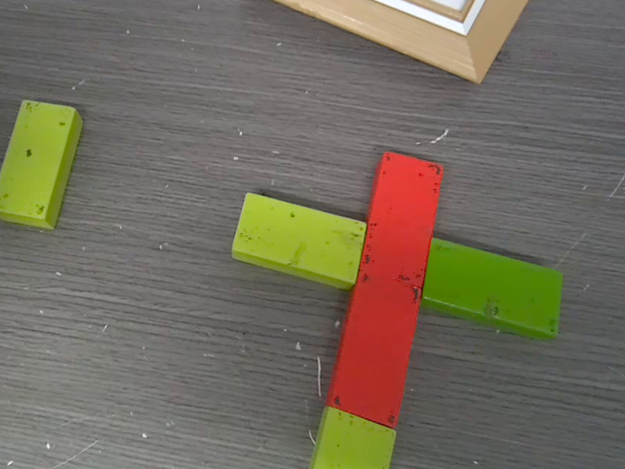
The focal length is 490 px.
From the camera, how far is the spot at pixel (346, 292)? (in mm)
About 241 mm.

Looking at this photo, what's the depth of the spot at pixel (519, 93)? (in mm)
About 286 mm.

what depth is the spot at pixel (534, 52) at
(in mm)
About 294 mm.

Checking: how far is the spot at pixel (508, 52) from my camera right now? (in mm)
About 293 mm.

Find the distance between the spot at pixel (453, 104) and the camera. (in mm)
About 280 mm.

